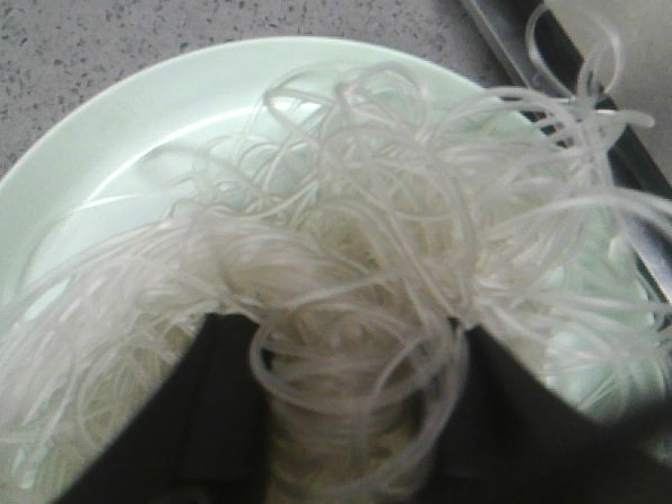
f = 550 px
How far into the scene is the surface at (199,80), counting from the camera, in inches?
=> about 5.9in
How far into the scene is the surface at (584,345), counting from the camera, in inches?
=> about 5.6in
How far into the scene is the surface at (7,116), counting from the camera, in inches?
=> about 6.7in
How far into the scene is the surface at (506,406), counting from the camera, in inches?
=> about 3.3in
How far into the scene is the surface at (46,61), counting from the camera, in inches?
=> about 6.9in
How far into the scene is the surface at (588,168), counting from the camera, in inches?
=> about 5.7in
